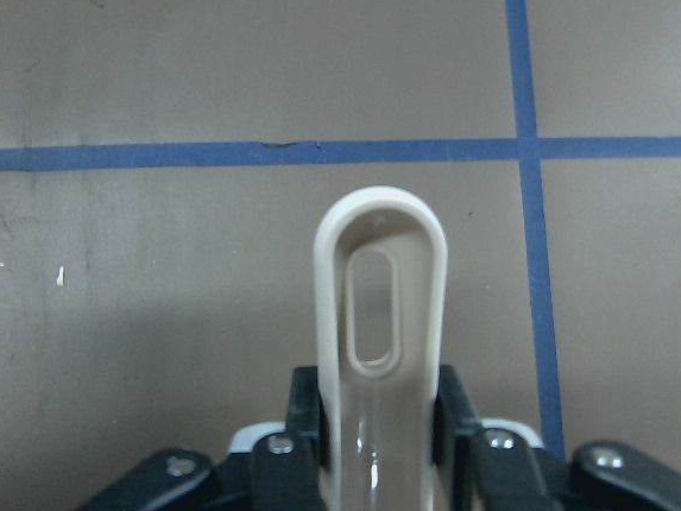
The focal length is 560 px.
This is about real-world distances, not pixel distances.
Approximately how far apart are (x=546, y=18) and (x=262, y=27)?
0.424 feet

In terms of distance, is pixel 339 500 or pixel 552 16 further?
pixel 552 16

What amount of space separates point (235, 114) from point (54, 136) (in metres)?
0.074

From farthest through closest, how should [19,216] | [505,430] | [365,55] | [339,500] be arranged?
[365,55] → [19,216] → [339,500] → [505,430]

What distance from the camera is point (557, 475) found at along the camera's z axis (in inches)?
4.07

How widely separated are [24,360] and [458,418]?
17.5 centimetres

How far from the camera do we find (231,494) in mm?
102

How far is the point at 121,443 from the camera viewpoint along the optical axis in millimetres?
216

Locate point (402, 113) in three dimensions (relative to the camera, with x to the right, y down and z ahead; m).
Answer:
(0.027, -0.062, 0.242)

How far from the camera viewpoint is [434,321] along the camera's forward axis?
14.9 centimetres

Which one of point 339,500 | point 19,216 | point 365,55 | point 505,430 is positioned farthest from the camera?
point 365,55

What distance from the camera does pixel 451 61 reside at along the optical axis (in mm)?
247

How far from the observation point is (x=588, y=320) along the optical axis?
243 millimetres

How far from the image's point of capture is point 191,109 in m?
0.232

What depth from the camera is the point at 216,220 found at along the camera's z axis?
229mm

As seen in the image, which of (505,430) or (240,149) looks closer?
(505,430)

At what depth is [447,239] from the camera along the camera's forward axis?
0.784 feet

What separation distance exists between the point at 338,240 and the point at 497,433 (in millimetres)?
57

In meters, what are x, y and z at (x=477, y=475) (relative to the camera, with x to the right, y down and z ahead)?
(0.024, 0.039, 0.099)

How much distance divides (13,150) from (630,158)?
0.868ft

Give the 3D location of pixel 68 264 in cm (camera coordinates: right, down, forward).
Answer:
(-10.9, 0.4, 22.1)

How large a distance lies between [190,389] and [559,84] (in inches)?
8.18

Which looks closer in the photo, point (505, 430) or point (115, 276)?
point (505, 430)
